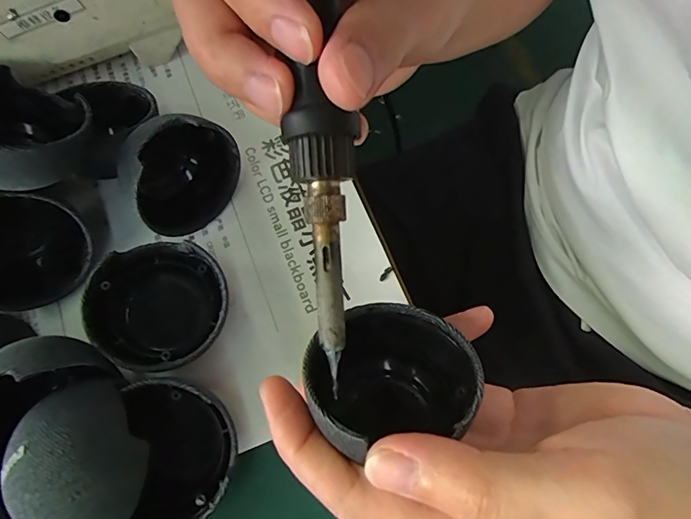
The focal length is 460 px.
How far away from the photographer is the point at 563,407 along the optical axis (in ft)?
0.60

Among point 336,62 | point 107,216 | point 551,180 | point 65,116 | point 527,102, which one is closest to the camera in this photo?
point 336,62

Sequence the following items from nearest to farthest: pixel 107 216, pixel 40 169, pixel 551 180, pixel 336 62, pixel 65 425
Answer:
pixel 336 62, pixel 65 425, pixel 40 169, pixel 107 216, pixel 551 180

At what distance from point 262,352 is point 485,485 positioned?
0.14 metres

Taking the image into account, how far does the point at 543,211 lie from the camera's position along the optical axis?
1.182ft

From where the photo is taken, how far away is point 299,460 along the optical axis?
0.15 m

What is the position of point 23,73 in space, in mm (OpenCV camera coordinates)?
(-185, -107, 266)

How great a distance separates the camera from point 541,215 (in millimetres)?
362

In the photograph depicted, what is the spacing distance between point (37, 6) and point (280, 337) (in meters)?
0.21

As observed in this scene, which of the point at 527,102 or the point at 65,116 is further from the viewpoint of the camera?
the point at 527,102

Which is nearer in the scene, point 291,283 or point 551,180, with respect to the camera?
point 291,283

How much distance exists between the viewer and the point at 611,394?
180 mm

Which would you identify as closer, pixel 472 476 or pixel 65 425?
pixel 472 476

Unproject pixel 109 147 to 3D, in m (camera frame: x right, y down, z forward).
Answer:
(-0.113, -0.054, 0.223)

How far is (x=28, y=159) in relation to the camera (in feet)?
0.61

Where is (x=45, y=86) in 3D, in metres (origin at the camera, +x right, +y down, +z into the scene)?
(-0.186, -0.107, 0.288)

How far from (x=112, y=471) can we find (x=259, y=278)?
0.11 m

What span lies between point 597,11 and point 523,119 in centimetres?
11.8

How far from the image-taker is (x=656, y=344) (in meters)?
0.31

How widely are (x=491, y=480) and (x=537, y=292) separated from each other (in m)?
0.26

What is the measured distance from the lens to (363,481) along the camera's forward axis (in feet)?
0.49

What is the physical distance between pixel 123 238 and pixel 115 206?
0.02m

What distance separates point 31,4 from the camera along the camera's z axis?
0.23m
